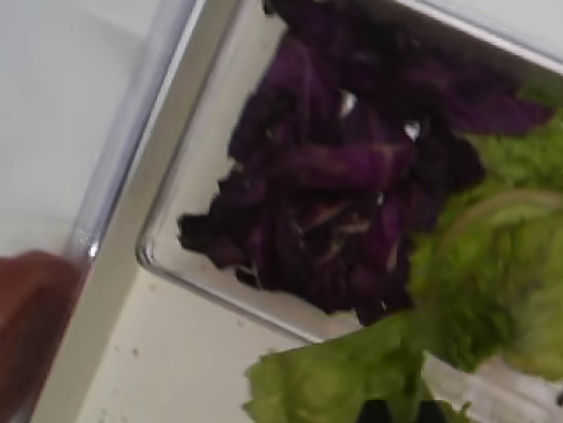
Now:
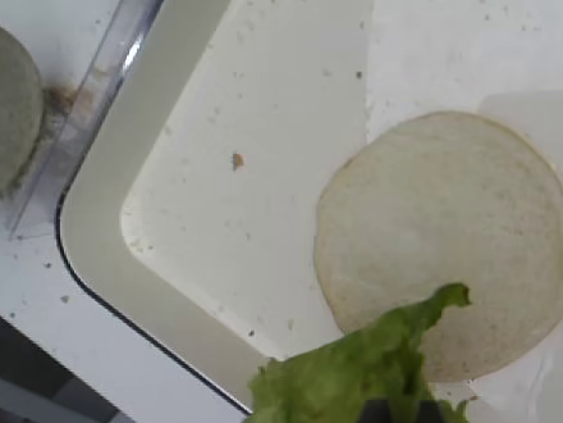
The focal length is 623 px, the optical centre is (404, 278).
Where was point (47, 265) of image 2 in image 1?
out of view
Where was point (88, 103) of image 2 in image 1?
out of view
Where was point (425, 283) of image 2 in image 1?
out of view
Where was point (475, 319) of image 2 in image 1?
out of view
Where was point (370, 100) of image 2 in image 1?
out of view
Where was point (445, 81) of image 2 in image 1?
out of view
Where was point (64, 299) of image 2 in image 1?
out of view
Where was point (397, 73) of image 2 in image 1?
out of view
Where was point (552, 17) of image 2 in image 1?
hidden
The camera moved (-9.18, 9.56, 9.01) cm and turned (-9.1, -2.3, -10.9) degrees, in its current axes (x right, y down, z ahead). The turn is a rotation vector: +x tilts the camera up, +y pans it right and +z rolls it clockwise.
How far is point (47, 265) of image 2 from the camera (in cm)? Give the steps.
Same point in image 1: out of view, so can't triangulate
Estimated depth ≈ 27.5 cm
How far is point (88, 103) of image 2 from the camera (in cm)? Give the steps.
Same point in image 1: out of view, so can't triangulate
Estimated depth ≈ 23.9 cm
